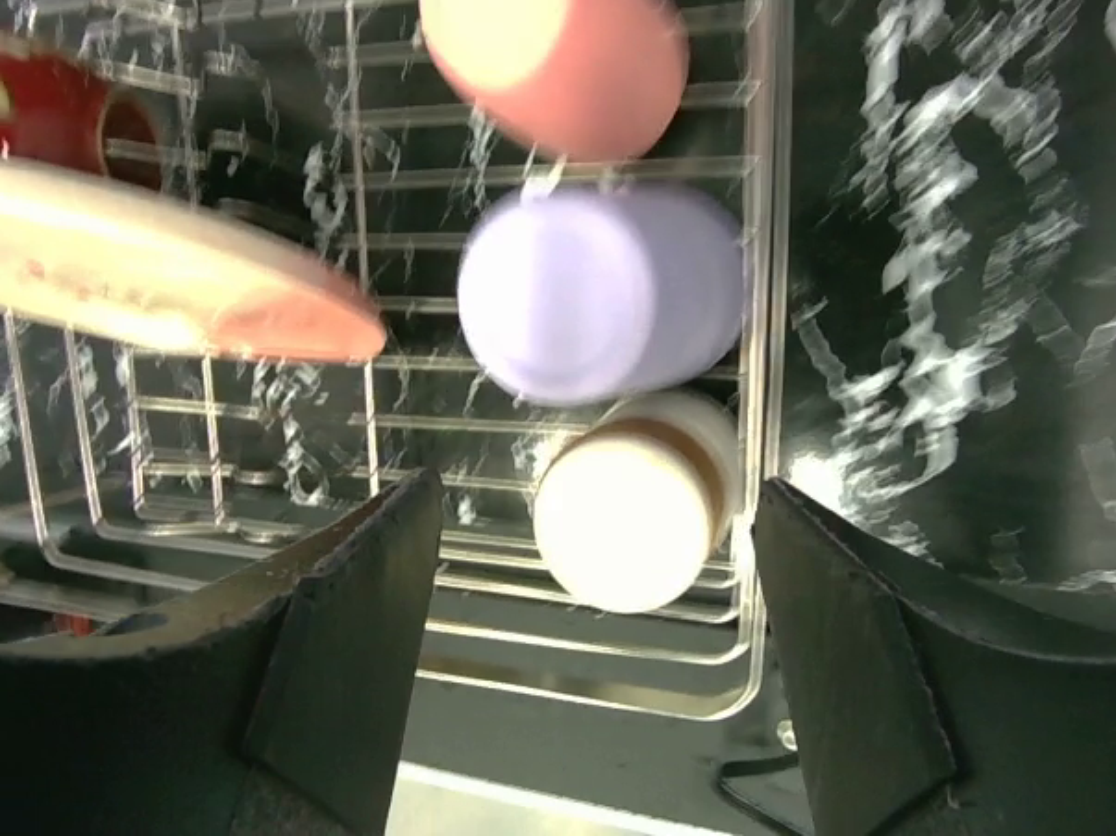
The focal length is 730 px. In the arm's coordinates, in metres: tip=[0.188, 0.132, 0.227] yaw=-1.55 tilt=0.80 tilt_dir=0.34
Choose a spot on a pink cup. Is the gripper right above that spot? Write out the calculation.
Pink cup: at (561, 41)
Going straight down, the gripper lands at: (731, 387)
Offset right in the image: about -0.034 m
Offset up in the image: about 0.119 m
Image right, in the arm's axes = (cos(yaw), sin(yaw)) = (cos(-1.55), sin(-1.55)) = (0.021, -1.000)
Image up, in the arm's axes = (-sin(yaw), cos(yaw)) = (1.000, 0.021)
Move = offset right * image right + offset up * image up = -0.034 * (0.021, -1.000) + 0.119 * (1.000, 0.021) = (0.118, 0.036) m
Target = tip + move = (0.188, 0.132) + (0.118, 0.036) = (0.306, 0.168) m
Distance to move = sqrt(0.118^2 + 0.036^2) = 0.123 m
Lined up (within 0.02 m)? 0.123 >= 0.02, so no
